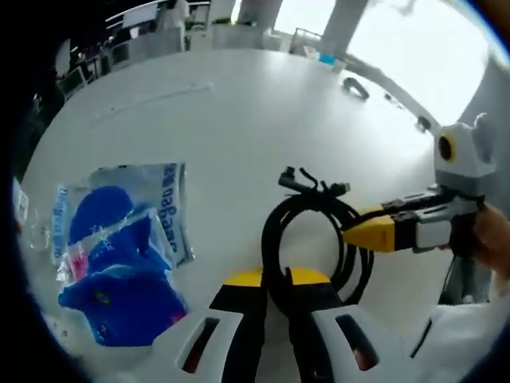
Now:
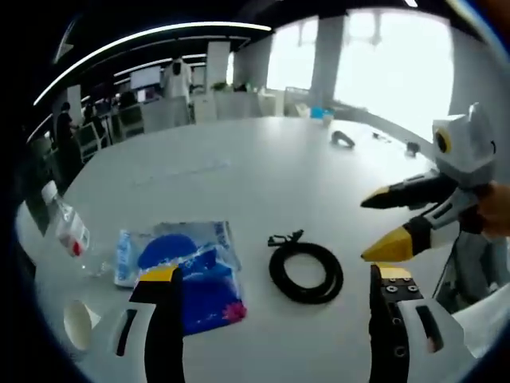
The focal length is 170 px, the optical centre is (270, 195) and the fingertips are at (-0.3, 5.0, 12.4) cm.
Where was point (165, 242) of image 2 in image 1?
[98, 200]
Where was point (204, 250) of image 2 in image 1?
[133, 219]
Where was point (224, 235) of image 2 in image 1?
[173, 189]
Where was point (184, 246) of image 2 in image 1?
[119, 205]
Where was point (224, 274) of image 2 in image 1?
[155, 275]
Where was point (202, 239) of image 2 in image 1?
[142, 194]
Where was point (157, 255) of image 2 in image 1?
[88, 221]
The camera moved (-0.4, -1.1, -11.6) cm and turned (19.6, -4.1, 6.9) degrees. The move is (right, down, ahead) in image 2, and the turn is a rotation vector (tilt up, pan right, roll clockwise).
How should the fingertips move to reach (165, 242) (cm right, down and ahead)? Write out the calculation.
Match in image 1: (98, 200)
Lens distortion: too large to triangulate
Depth by eye ~ 22.8 cm
Right of the camera ~ -17.1 cm
Down from the camera ~ 7.6 cm
From the fingertips = (right, down, depth) - fingertips = (-17.1, 7.6, 22.8) - (-0.3, 5.0, 12.4) = (-16.8, 2.6, 10.4) cm
Between the fingers? no
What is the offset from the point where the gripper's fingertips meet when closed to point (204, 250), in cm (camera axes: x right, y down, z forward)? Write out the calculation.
Match in image 1: (133, 219)
Lens distortion: too large to triangulate
Depth by eye ~ 20.8 cm
Right of the camera ~ -9.0 cm
Down from the camera ~ 7.4 cm
From the fingertips = (right, down, depth) - fingertips = (-9.0, 7.4, 20.8) - (-0.3, 5.0, 12.4) = (-8.7, 2.4, 8.4) cm
Between the fingers? no
